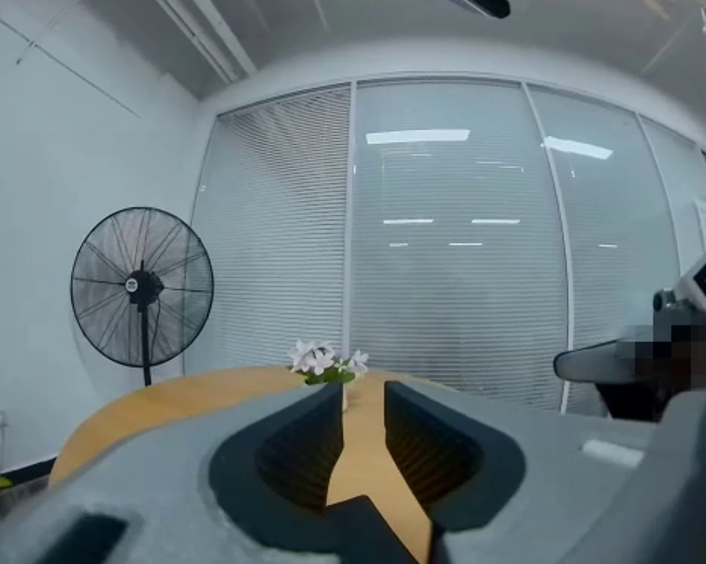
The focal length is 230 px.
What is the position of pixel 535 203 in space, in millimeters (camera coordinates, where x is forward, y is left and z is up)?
(927, -930, 396)

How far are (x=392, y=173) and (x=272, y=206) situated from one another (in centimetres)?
67.2

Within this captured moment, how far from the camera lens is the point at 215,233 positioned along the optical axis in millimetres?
1267

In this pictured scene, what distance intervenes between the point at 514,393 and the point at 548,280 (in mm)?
573

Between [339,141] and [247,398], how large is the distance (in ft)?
4.20

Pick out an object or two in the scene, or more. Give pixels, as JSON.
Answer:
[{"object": "pedestal fan", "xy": [141, 291]}]

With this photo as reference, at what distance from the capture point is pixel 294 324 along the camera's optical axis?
1.12m

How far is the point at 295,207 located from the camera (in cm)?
117.1

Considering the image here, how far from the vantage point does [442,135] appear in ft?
3.43

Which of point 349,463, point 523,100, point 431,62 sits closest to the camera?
point 349,463

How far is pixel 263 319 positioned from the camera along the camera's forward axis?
1.16 metres

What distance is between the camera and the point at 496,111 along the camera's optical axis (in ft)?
3.25

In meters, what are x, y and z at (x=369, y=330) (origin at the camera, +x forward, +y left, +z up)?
(1.047, -0.076, -0.226)

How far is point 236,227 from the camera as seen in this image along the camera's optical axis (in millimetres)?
1236

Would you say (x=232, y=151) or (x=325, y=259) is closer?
(x=325, y=259)

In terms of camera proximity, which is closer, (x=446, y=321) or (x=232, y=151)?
(x=446, y=321)

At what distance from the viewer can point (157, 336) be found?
0.98m

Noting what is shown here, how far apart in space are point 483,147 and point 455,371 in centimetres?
115.6
